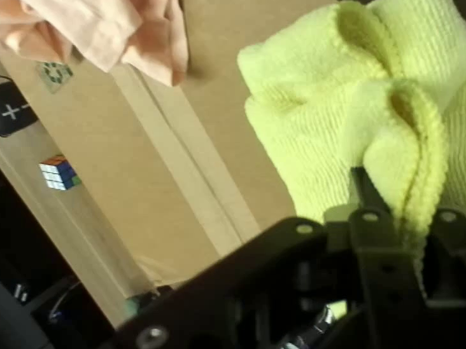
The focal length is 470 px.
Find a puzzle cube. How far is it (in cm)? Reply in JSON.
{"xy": [59, 175], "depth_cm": 94.6}
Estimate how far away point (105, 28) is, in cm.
30.1
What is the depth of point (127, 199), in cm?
45.6
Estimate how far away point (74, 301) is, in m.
2.443
